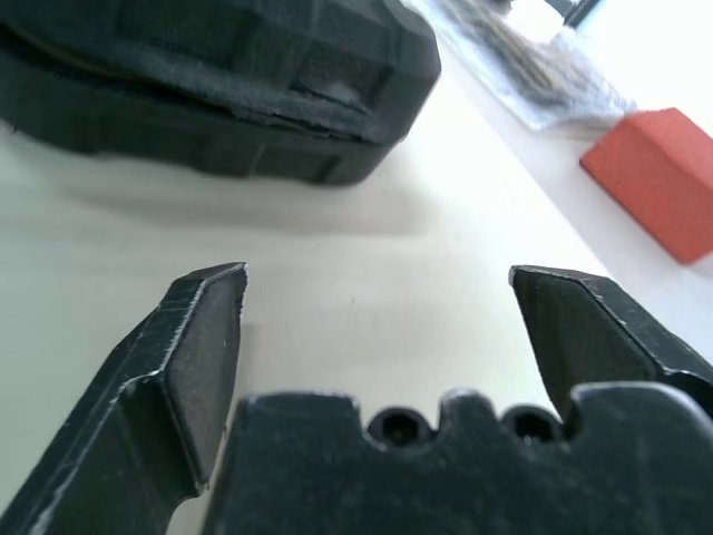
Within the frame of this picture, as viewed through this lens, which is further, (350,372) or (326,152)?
(326,152)

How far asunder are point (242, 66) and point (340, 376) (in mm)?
89

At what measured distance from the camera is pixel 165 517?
0.061 meters

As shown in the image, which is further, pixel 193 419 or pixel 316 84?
pixel 316 84

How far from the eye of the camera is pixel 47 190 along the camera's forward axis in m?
0.112

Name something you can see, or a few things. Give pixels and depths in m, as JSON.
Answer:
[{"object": "case", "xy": [223, 78], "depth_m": 0.119}]

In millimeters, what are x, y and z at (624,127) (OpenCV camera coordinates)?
(202, -102, 324)

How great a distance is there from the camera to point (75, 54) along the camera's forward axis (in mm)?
103

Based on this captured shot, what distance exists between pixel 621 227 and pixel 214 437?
331 millimetres

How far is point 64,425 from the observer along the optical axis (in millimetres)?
53

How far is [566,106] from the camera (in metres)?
0.400

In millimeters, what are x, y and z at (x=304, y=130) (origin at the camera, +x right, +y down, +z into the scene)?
(-15, -43, 140)

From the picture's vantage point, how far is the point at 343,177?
0.561 feet

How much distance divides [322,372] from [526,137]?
0.281m

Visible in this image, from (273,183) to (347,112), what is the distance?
0.115 ft

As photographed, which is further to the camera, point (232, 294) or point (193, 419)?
point (232, 294)

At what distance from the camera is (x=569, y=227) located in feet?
0.846

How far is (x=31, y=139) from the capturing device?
0.389ft
